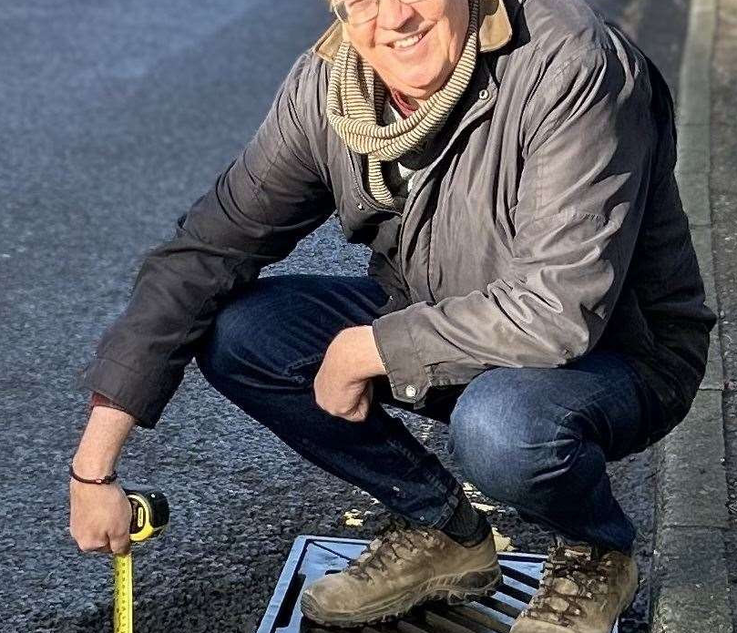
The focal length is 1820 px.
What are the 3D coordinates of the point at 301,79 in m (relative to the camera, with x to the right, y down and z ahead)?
(-0.12, -0.43, 3.34)

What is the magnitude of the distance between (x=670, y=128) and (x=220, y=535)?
1.32 meters

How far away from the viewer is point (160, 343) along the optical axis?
3.25m

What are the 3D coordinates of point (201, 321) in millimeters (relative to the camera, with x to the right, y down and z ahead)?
(-307, 8, 3360)

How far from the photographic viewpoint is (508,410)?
3.10m

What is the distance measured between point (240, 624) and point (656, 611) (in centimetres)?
79

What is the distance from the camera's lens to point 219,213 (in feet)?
11.1

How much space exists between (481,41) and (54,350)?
221cm

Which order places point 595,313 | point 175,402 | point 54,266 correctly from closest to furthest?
point 595,313
point 175,402
point 54,266

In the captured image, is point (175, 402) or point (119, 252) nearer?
point (175, 402)

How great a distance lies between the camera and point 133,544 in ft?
12.1

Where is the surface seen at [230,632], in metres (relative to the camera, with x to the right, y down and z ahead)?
(-0.26, 0.60, 3.45)

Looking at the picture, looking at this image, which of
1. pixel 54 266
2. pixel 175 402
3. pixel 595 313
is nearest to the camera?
pixel 595 313

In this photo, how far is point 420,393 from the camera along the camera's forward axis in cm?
315

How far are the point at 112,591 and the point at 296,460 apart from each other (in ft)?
2.58

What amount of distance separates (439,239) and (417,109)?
0.25m

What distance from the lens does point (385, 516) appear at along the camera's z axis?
400cm

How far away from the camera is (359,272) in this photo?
571 cm

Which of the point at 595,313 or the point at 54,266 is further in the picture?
the point at 54,266

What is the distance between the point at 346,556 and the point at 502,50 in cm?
115

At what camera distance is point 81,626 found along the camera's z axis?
11.4 feet

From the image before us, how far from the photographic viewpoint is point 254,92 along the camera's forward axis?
8425 millimetres

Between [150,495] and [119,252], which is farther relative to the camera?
[119,252]
